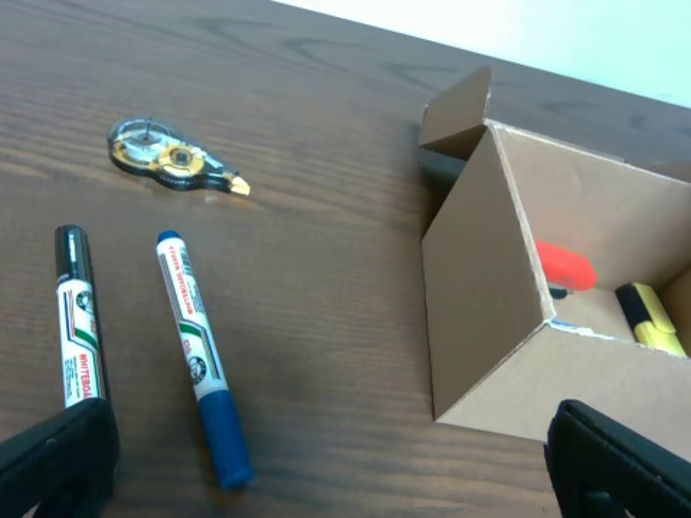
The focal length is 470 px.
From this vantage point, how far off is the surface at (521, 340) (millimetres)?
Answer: The depth is 186 millimetres.
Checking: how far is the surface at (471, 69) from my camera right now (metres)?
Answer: That's 0.561 metres.
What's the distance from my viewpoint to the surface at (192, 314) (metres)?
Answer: I'd say 0.226 metres.
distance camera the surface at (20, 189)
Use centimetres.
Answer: Estimated at 26.3 centimetres.
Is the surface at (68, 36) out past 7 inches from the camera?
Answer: Yes
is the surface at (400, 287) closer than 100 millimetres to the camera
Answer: No
